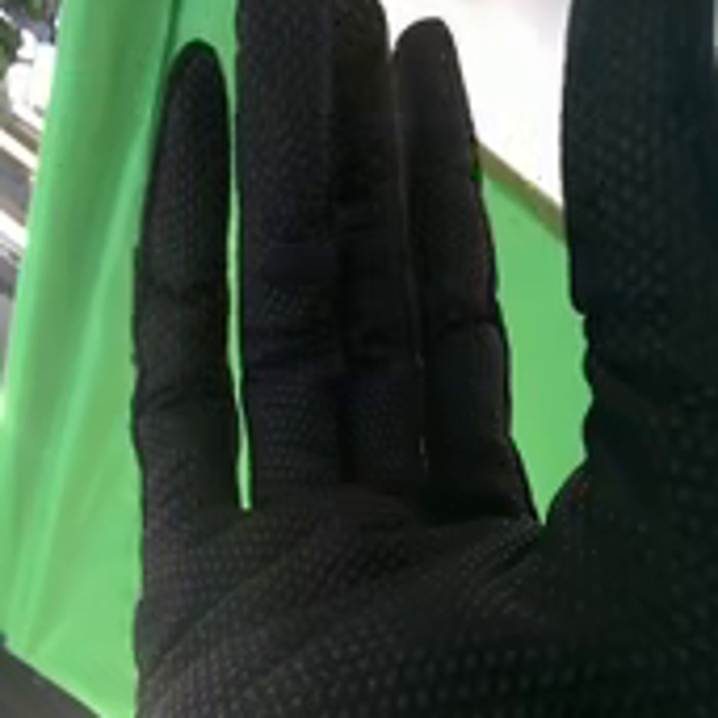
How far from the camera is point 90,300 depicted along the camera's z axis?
111.5 centimetres

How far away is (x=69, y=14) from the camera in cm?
102.9

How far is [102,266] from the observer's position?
1.114m

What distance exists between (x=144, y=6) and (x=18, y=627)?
90.1 centimetres

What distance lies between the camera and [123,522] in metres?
1.164

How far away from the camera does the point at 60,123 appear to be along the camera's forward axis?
105.4cm

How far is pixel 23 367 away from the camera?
1.098 m

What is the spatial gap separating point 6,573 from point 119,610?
0.270 meters

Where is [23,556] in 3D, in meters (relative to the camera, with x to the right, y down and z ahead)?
(-0.816, 0.270, 1.128)

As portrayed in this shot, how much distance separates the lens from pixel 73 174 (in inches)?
42.38

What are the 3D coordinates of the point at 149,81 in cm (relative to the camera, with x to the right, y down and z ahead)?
(-50.6, -37.5, 110.1)

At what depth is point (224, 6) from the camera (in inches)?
44.19

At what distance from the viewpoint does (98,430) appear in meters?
1.144

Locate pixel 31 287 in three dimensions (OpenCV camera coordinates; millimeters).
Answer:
(-778, -95, 1086)

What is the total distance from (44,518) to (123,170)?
51.6 centimetres
